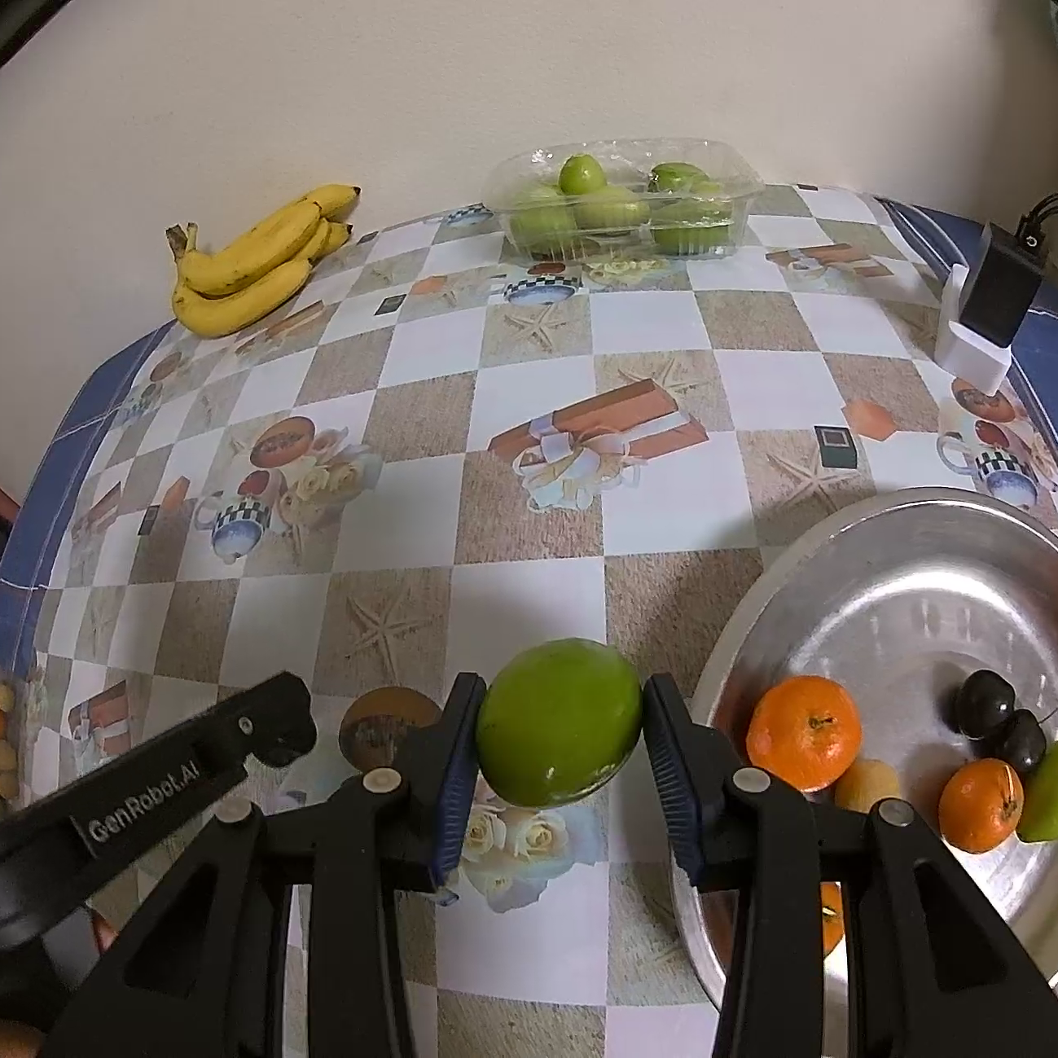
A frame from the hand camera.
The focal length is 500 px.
### distance camera the round metal tray @ (917,589)
Approx. 18 centimetres

### i wonder if the green fruit @ (559,717) is wider than 2 centimetres
Yes

### distance from camera to the green fruit @ (559,717)?
Approx. 10 centimetres

